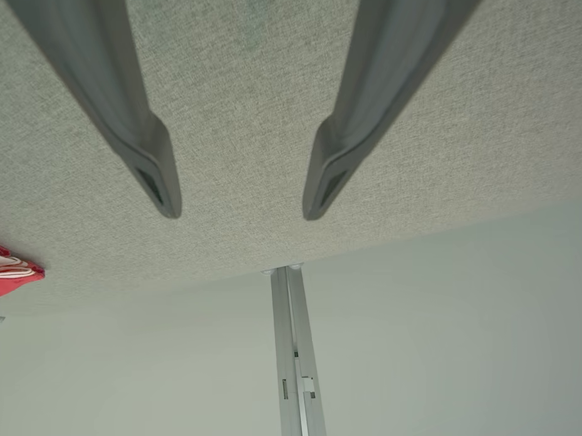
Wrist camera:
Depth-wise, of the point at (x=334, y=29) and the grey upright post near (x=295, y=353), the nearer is the point at (x=334, y=29).
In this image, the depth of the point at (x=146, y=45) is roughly 15cm.
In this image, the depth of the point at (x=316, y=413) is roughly 56cm.
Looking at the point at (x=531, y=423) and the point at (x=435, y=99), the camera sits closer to the point at (x=435, y=99).
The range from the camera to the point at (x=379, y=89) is 7cm.
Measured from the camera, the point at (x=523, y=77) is 20cm away.
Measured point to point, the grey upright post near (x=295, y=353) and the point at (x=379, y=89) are 64cm apart.
